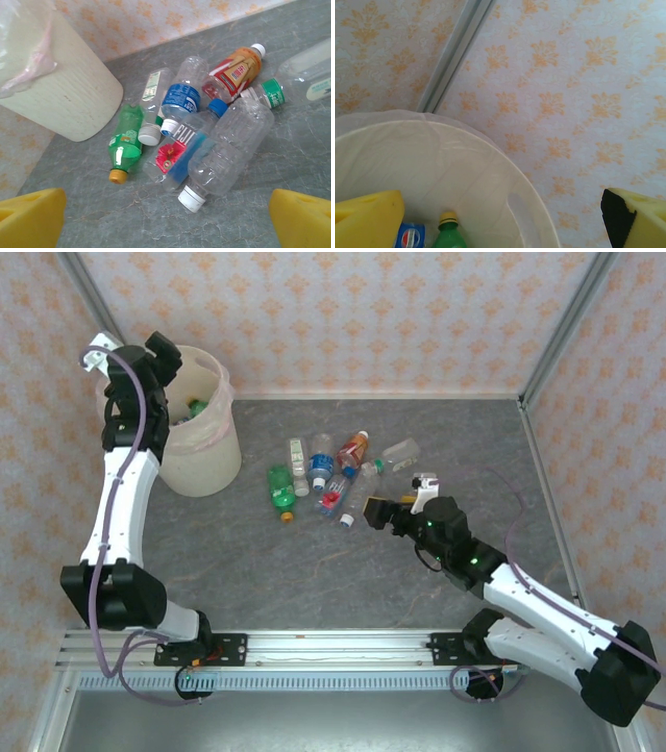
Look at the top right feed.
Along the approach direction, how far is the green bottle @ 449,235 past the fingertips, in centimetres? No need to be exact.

Approx. 13cm.

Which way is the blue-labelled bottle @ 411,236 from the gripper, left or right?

Left.

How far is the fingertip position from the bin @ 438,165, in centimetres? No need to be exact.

That's about 23cm.

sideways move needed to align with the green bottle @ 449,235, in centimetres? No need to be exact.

It's 8cm left.

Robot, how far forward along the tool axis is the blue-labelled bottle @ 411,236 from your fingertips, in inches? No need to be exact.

Estimated 6in.

